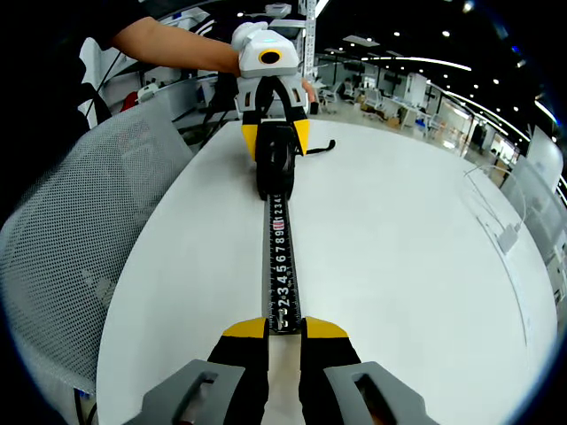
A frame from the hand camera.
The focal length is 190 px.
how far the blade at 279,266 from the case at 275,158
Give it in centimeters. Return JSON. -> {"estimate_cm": 11.8}
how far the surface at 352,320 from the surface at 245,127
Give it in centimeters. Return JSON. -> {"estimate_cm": 24.7}
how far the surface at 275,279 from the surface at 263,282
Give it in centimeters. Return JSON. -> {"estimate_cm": 1.8}
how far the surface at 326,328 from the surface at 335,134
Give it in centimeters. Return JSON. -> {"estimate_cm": 44.8}
